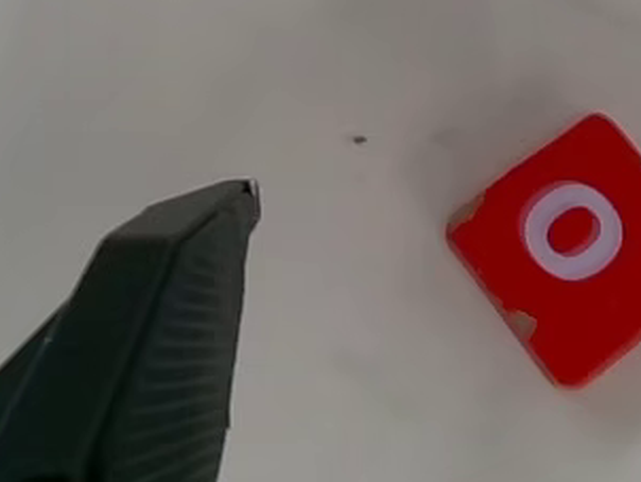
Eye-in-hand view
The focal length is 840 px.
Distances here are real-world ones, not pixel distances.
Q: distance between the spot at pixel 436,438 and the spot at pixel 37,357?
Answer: The direct distance between the spot at pixel 436,438 and the spot at pixel 37,357 works out to 0.081 m.
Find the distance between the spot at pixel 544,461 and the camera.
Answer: The photo places the spot at pixel 544,461 at a depth of 0.134 m.
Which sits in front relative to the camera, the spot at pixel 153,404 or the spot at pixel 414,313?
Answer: Of the spot at pixel 153,404 and the spot at pixel 414,313, the shallower in depth is the spot at pixel 153,404.
